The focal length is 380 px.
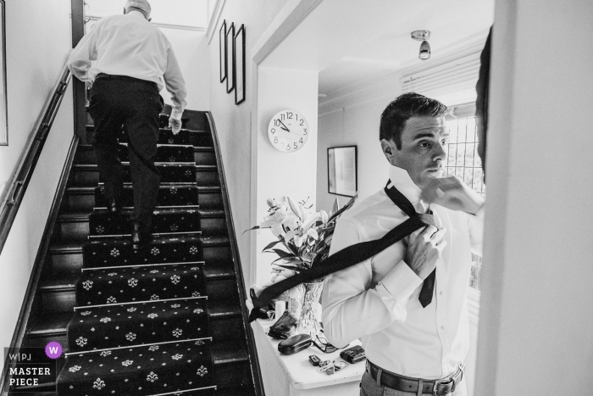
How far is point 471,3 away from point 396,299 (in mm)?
2066

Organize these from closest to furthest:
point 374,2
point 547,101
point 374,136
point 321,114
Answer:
point 547,101 → point 374,2 → point 374,136 → point 321,114

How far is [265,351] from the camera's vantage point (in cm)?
234

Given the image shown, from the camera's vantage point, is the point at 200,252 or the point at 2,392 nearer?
the point at 2,392

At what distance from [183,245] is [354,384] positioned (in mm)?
1896

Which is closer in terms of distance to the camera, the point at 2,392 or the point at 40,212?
the point at 2,392

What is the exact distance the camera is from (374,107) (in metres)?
4.76

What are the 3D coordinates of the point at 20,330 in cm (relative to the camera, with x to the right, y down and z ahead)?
(-165, 79, 229)

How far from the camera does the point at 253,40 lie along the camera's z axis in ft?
8.81

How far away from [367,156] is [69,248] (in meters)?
3.45

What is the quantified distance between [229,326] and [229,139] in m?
1.69

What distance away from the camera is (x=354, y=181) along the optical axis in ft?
17.0

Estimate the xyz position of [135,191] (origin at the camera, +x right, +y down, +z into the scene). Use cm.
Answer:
(-118, -5, 281)

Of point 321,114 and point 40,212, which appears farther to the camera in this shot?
point 321,114

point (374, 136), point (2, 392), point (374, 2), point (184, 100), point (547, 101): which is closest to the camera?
point (547, 101)

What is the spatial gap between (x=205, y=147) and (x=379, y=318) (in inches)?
142

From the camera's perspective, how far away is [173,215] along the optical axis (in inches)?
130

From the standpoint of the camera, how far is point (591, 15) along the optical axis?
0.41m

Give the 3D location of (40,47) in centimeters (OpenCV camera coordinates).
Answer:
(-191, -112, 287)

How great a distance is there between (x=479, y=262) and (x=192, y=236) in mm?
2496

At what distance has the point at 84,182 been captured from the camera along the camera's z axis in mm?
3504

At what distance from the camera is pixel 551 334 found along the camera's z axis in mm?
438

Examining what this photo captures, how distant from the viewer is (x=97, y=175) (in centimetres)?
355
